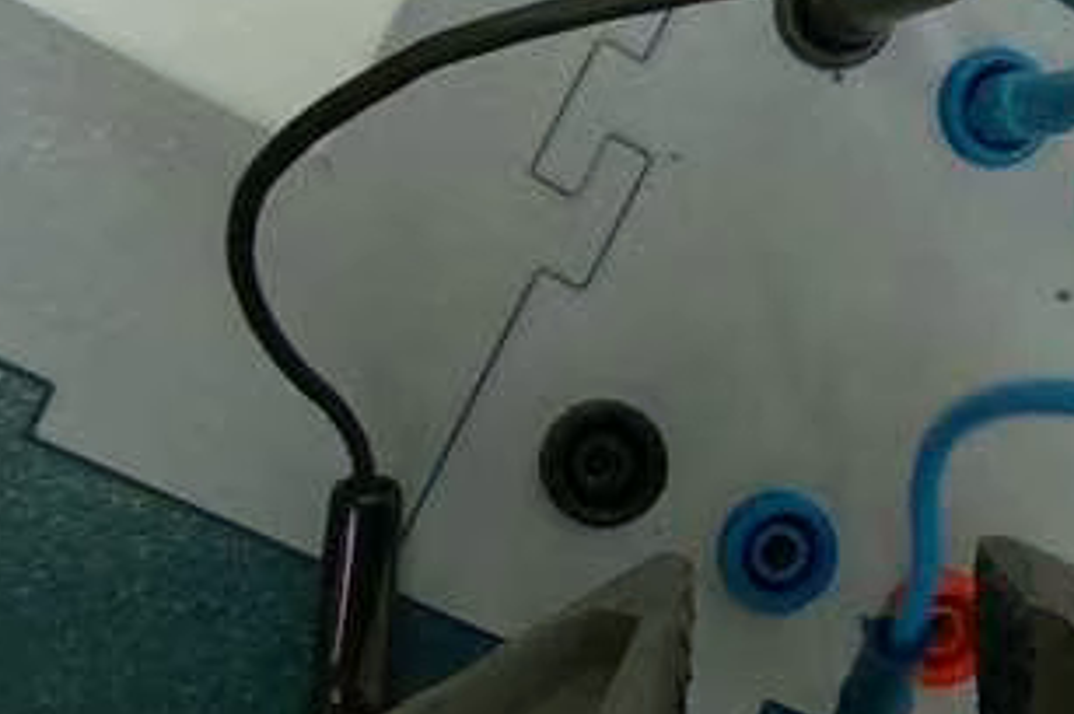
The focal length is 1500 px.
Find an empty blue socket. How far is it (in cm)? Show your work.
Location: (778, 537)
Endpoints: (778, 488), (778, 614)
Size in pixels = 614 - 488 = 126 px
True size ≈ 1.5 cm
Depth = focal length · true size / size in pixels = 1500 · 1.5 / 126 = 17.9 cm
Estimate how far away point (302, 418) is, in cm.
15.3
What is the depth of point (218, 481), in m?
0.15
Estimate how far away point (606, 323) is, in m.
0.16
